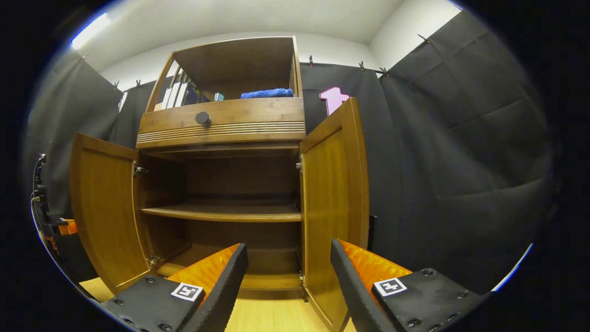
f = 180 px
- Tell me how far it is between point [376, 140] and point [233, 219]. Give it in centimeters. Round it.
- Roughly 99 cm
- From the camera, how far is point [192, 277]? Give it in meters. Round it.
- Roughly 0.08 m
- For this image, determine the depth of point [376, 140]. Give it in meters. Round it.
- Roughly 1.06 m
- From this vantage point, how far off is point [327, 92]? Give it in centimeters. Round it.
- Roughly 109 cm
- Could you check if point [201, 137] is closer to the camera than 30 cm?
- Nope
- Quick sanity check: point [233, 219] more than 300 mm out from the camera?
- Yep
